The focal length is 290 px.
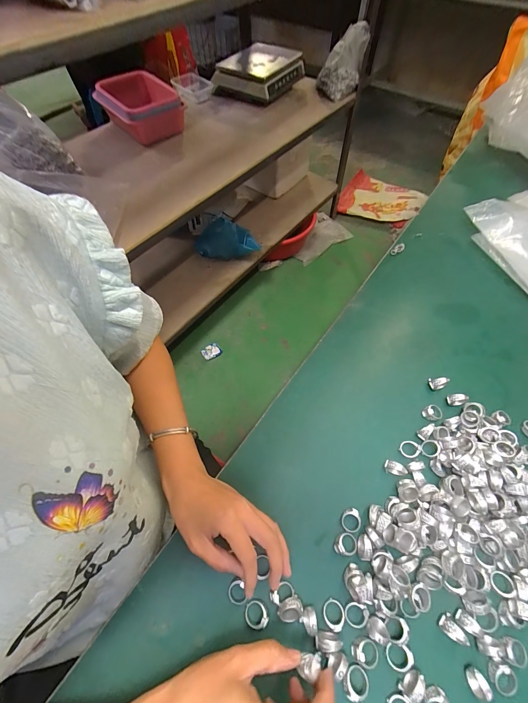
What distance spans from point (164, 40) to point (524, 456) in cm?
284.6

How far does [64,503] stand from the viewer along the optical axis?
18.2cm

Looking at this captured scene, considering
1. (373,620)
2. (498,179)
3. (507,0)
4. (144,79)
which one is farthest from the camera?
(507,0)

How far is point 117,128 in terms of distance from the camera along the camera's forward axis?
1091 mm

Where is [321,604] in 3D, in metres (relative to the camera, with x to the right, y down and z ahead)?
(0.057, 0.252, 0.287)

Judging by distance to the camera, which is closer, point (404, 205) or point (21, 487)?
point (21, 487)

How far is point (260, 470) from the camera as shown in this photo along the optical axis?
355 mm

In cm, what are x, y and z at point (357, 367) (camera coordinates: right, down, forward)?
(13.9, 2.4, 42.8)

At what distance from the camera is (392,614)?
0.913 ft

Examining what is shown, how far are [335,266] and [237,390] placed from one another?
34.12 inches

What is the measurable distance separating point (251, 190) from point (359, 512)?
155.7cm

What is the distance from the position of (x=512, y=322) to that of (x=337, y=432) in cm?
34.8

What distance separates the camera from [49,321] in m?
0.194

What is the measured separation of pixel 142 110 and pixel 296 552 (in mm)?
1386

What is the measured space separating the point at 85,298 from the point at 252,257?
1.077 metres

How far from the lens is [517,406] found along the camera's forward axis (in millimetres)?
392

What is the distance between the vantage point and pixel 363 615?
0.281m

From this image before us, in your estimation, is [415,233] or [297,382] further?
[415,233]

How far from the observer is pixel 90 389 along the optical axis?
21.7cm

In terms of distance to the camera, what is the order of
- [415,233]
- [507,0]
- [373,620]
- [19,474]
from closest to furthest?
[19,474] < [373,620] < [415,233] < [507,0]

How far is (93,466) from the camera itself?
19.8 centimetres

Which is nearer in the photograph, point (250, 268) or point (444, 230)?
point (444, 230)

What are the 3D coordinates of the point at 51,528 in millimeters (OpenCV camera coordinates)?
(-131, 109, 178)
